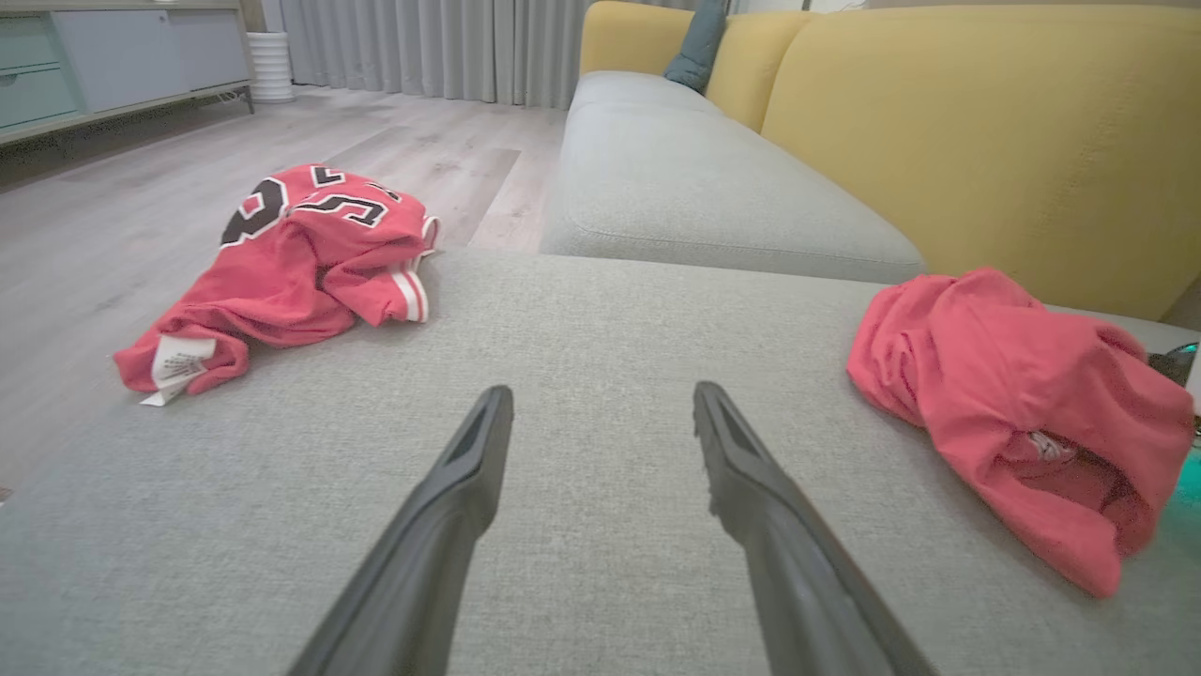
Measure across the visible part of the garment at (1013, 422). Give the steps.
Real span: about 9.6 cm
Edge pixels: (962, 479), (1106, 322)
Span in pixels = sqrt((1106 - 962)^2 + (479 - 322)^2) = 213 px
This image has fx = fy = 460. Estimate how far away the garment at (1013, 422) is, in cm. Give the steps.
Depth = focal length * real span / span in pixels = 460 * 9.6 / 213 = 20.7 cm
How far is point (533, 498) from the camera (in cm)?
20.8
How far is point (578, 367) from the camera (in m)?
0.282
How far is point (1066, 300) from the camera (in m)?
0.586
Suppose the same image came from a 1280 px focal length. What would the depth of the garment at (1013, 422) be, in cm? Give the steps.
Depth = focal length * real span / span in pixels = 1280 * 9.6 / 213 = 57.7 cm
